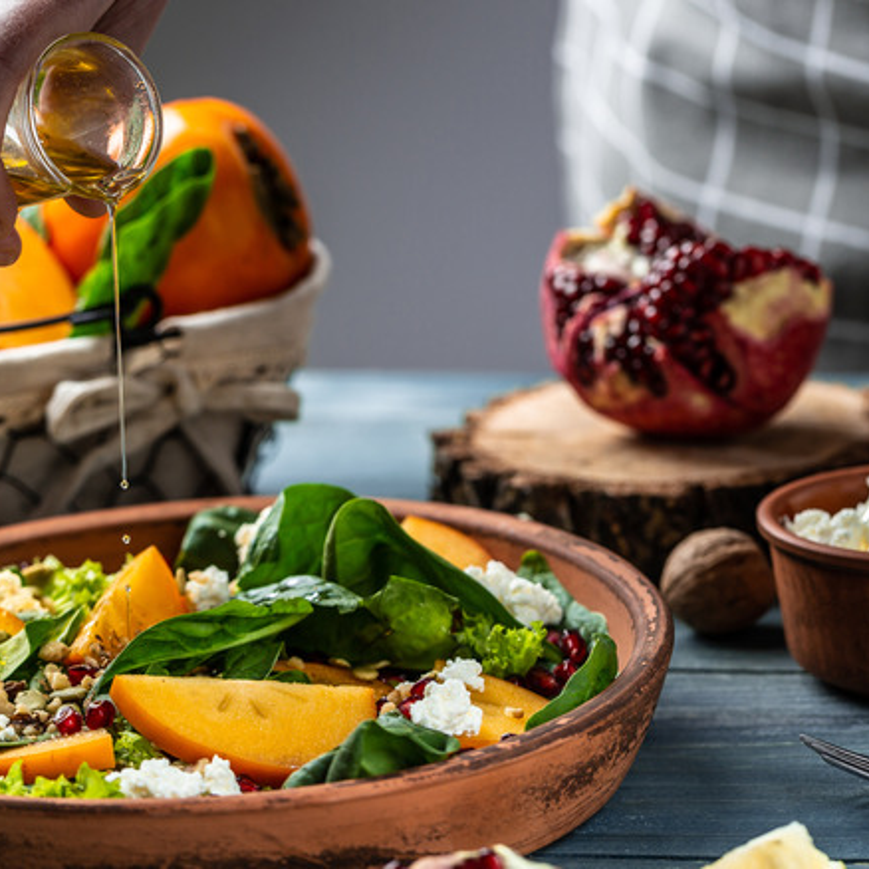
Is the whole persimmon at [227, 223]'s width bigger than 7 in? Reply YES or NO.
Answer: NO
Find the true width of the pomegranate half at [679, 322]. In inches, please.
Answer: Around 3.5 in across.
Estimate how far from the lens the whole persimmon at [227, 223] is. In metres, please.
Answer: Approximately 0.728 m.
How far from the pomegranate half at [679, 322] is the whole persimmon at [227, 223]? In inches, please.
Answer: Around 5.8 in, point to point.
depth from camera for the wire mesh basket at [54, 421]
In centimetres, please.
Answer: Somewhere near 69.3 cm.
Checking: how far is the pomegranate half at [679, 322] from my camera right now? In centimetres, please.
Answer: Estimated at 74.1 cm.
